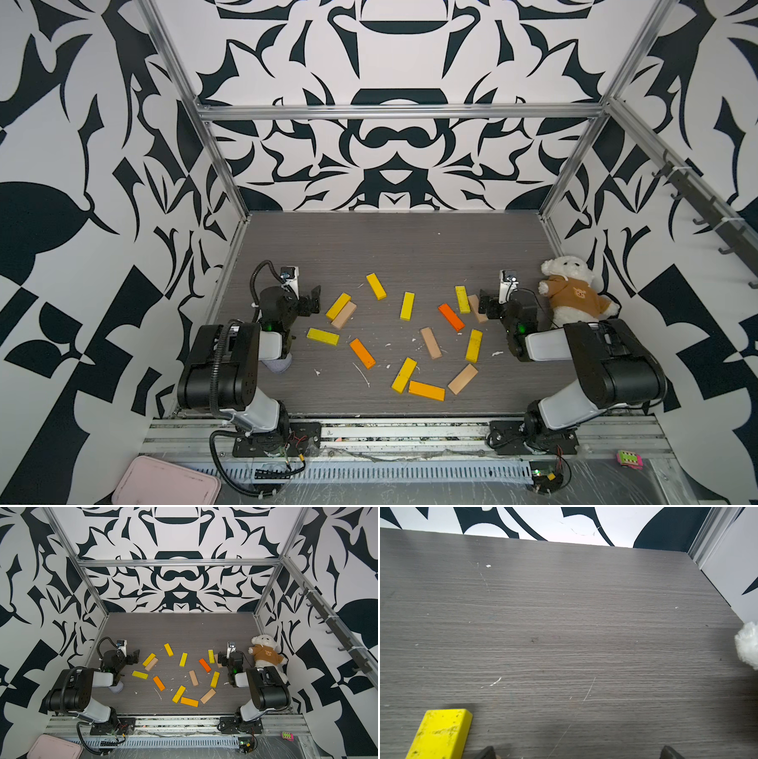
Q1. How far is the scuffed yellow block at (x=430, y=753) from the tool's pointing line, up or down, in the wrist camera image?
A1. Looks like 0.020 m down.

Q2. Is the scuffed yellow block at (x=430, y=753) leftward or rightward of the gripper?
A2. That's left.

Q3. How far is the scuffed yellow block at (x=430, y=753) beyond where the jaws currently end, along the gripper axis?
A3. Roughly 0.013 m ahead of the tips.

